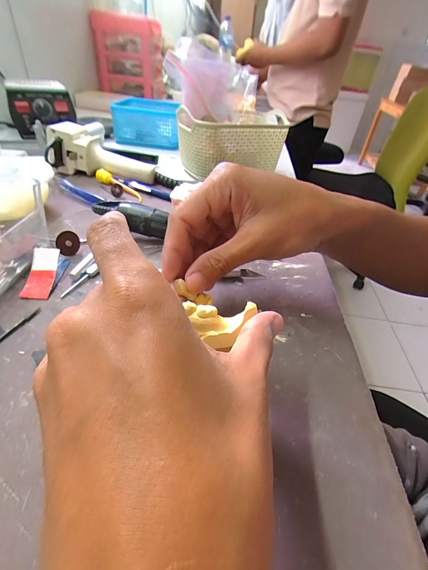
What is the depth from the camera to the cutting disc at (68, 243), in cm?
26.4
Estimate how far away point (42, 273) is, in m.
0.229
